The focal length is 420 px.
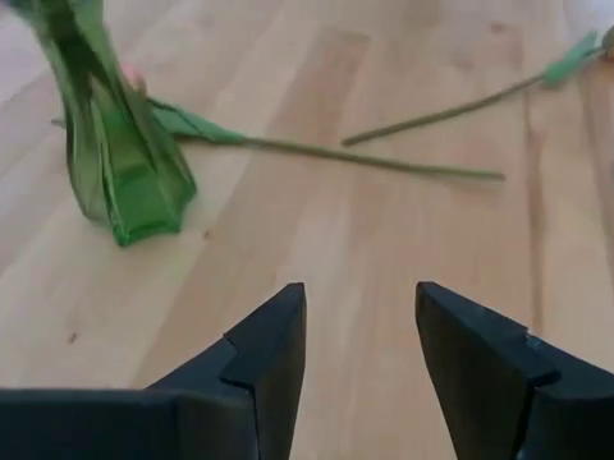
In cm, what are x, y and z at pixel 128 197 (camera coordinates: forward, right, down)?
(22.2, -9.4, -1.7)

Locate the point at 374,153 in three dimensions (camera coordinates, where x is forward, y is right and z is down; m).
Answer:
(0.290, 0.047, -0.053)

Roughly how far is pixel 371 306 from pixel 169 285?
0.356 feet

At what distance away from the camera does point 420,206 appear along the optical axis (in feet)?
0.863

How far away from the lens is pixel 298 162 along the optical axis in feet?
0.922

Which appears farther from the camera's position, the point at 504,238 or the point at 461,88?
the point at 461,88

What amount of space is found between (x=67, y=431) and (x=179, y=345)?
17.8 centimetres

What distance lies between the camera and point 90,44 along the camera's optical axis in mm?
158

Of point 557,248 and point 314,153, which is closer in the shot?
point 557,248

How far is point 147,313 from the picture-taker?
214mm

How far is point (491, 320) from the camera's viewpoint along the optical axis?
0.260 ft

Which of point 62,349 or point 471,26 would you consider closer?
point 62,349

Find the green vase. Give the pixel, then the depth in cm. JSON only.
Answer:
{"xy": [119, 168], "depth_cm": 21.0}

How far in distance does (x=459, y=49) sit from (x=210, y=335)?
1.120 ft

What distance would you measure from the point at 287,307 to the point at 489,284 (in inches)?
7.00

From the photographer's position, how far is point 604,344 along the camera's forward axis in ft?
0.693

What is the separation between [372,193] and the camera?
267mm

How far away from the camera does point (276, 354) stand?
2.80 inches
